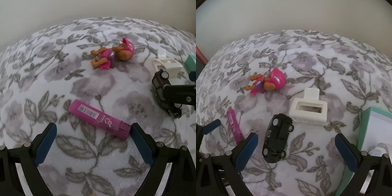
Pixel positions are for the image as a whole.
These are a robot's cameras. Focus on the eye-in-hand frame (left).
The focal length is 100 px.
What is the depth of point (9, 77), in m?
0.20
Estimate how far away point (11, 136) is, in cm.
12.0
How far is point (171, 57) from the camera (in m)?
0.17
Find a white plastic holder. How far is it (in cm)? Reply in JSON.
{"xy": [168, 65], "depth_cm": 12.1}
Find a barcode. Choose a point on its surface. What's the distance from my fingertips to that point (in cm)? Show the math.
Where the fingertips would meet: at (92, 122), depth ~ 13.1 cm
Barcode: at (88, 111), depth ~ 11.9 cm
Forward = object depth - fingertip depth = 11.9 - 13.1 = -1.2 cm
Right of the fingertips ~ -0.5 cm
Down from the fingertips ~ -1.7 cm
Straight-line distance = sqrt(forward**2 + right**2 + down**2) = sqrt((-1.2)**2 + (-0.5)**2 + (-1.7)**2) = 2.1 cm
